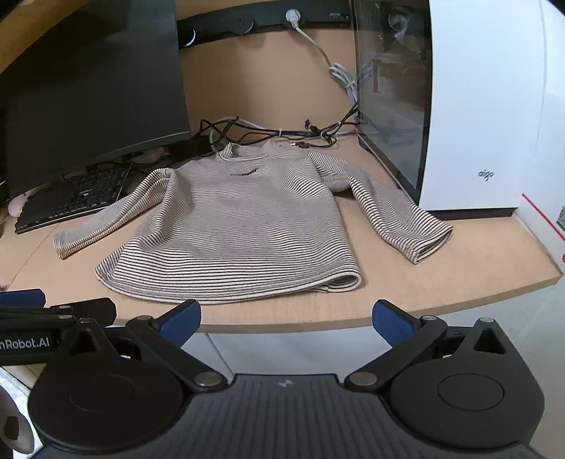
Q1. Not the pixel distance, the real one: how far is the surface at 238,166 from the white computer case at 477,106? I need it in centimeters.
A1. 40.6

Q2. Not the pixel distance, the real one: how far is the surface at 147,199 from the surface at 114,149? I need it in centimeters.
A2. 17.4

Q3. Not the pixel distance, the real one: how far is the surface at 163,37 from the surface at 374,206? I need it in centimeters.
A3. 46.3

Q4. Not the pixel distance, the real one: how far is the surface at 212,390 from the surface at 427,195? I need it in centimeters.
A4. 31.5

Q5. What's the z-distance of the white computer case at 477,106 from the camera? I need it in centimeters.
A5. 21.1

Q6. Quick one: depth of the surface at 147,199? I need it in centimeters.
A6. 40.5

